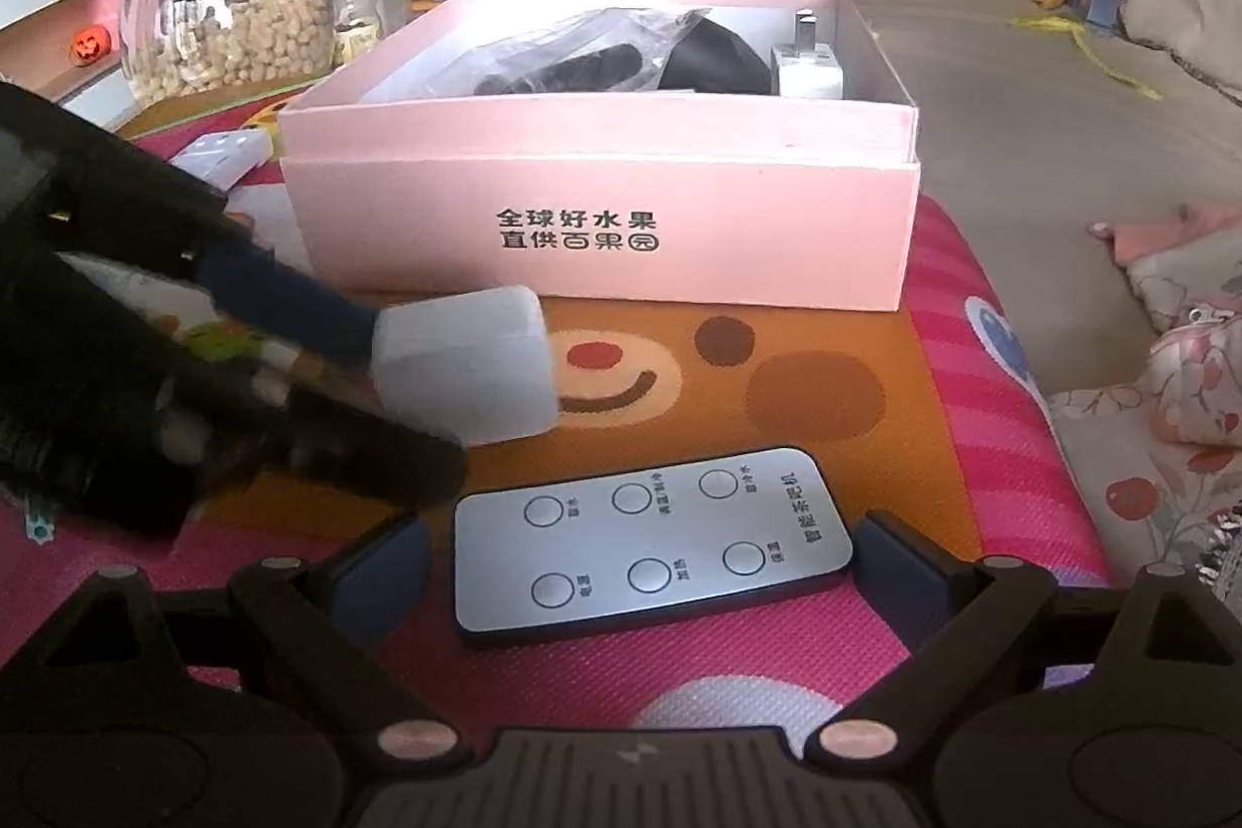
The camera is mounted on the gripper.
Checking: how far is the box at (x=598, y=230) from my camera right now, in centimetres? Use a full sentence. The distance between the lens and the box at (x=598, y=230) is 22.2 cm.
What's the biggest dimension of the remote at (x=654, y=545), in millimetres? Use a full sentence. A ruler laid along the remote at (x=654, y=545) would read about 85 mm.
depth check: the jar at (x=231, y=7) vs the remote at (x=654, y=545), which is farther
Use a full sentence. Comparing the jar at (x=231, y=7) with the remote at (x=654, y=545), the object at greater depth is the jar.
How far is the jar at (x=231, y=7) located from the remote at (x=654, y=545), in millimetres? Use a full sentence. The jar at (x=231, y=7) and the remote at (x=654, y=545) sit about 823 mm from each other.
